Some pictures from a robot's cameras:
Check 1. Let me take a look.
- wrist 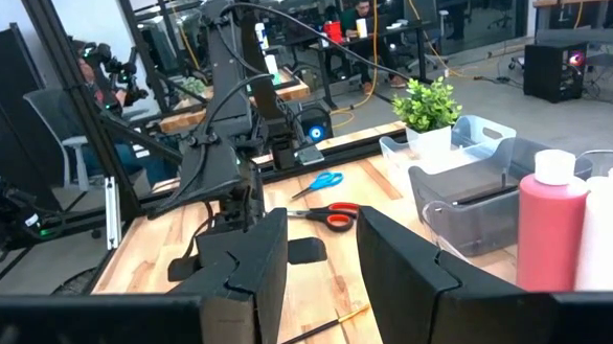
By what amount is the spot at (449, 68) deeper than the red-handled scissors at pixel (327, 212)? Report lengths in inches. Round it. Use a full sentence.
The difference in camera distance, the spot at (449, 68) minus the red-handled scissors at pixel (327, 212), is 161 inches.

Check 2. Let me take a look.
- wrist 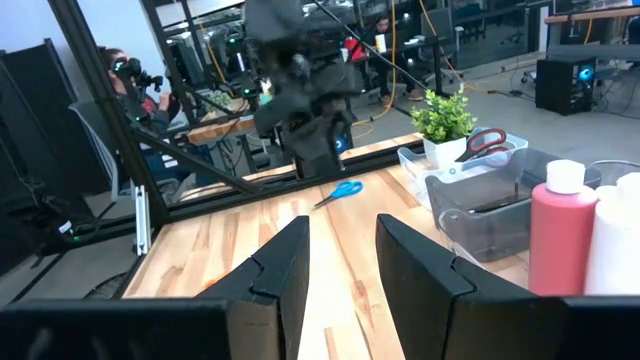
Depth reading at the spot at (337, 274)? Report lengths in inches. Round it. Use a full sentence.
By my estimate, the spot at (337, 274) is 19 inches from the camera.

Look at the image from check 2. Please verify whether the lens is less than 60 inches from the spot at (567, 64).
no

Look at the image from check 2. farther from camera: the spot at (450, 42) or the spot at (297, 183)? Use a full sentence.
Between the spot at (450, 42) and the spot at (297, 183), the one lying at greater depth is the spot at (450, 42).

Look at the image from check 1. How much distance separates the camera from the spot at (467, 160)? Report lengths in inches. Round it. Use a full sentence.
Looking through the camera, the spot at (467, 160) is about 22 inches away.

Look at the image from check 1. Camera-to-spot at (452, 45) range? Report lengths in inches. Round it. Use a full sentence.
The spot at (452, 45) appears at a camera distance of 184 inches.

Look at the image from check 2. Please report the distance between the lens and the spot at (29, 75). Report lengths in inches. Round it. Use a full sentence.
Looking through the camera, the spot at (29, 75) is about 126 inches away.

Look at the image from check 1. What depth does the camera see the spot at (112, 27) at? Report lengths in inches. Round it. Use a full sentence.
The depth of the spot at (112, 27) is 131 inches.

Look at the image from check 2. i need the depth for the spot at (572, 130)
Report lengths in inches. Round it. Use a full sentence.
Measured from the camera, the spot at (572, 130) is 106 inches away.

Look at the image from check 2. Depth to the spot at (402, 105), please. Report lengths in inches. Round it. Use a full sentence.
Along the camera's viewing axis, the spot at (402, 105) is 168 inches out.

